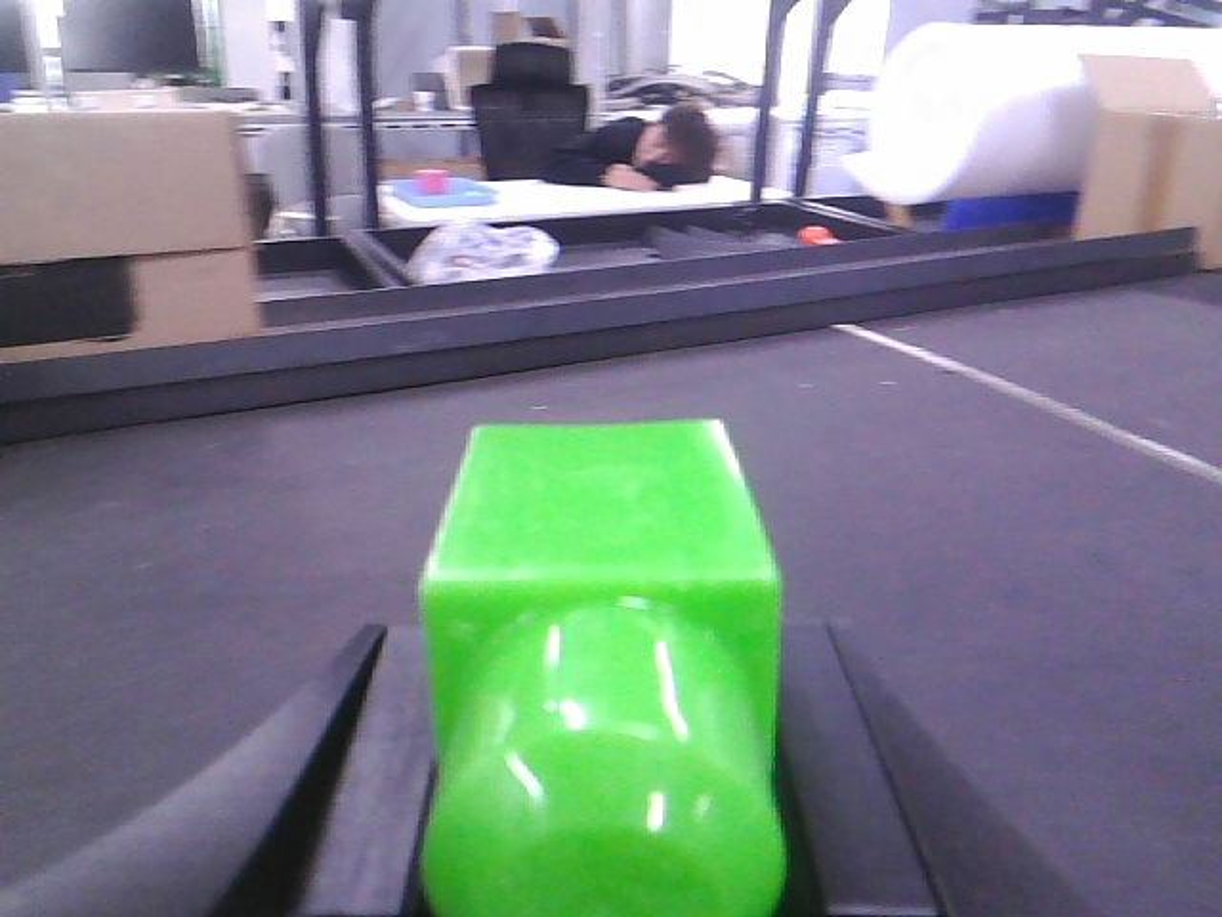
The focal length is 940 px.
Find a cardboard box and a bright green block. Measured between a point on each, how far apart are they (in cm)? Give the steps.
Cardboard box: pixel (1156, 151), depth ≈ 159.7 cm
Bright green block: pixel (600, 587), depth ≈ 9.2 cm
Offset in the image plane ≈ 105.7 cm
Depth offset = 159.7 − 9.2 = 150.5 cm
Straight-line distance = √(offset in the image plane² + depth offset²) = √(105.7² + 150.5²) = 183.9 cm
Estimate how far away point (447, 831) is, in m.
0.080
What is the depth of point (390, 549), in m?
0.750
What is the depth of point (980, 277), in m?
1.415
